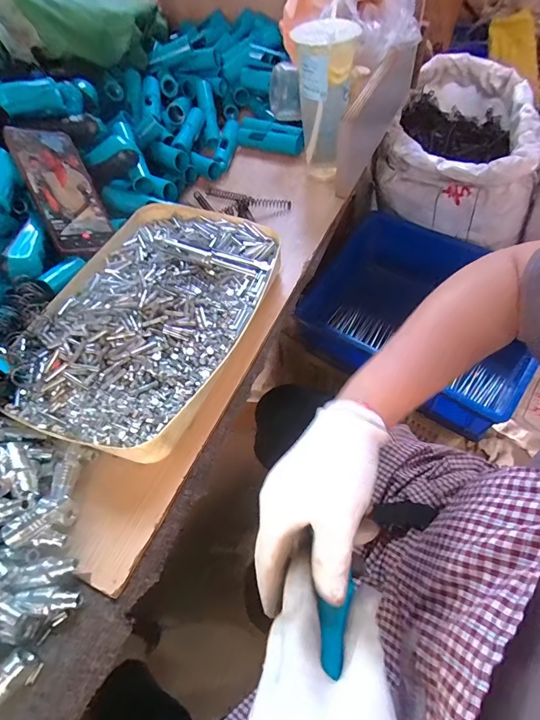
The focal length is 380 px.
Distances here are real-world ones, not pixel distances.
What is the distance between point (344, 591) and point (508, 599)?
9.0 centimetres

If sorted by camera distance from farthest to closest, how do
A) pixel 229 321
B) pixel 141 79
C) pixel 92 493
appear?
pixel 141 79 > pixel 229 321 > pixel 92 493

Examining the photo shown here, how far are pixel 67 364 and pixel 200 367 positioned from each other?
128mm

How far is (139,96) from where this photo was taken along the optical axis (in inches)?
27.09

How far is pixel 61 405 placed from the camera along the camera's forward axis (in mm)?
368

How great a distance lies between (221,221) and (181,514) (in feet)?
1.218

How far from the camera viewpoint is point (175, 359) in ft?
1.277

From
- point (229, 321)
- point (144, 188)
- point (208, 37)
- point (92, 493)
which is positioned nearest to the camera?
point (92, 493)

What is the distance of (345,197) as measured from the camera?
1.973 feet

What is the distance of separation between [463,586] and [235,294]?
1.157 feet

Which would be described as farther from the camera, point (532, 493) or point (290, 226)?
point (290, 226)

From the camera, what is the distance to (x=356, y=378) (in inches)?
11.31

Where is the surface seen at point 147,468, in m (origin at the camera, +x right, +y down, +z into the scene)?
(-0.122, 0.109, 0.373)

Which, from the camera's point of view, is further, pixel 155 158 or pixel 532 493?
pixel 155 158

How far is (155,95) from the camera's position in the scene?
0.694m

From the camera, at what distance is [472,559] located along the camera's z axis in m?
0.215

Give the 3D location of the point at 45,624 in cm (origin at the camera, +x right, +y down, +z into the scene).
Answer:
(-18.6, 22.1, 30.8)

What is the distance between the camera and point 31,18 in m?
0.545

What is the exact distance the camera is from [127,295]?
42.9cm

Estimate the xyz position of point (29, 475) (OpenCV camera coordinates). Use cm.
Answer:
(-21.0, 10.3, 33.3)

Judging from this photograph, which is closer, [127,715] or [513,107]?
[127,715]

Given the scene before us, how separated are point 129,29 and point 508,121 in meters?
0.789

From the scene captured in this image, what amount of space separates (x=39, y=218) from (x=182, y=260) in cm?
18.4
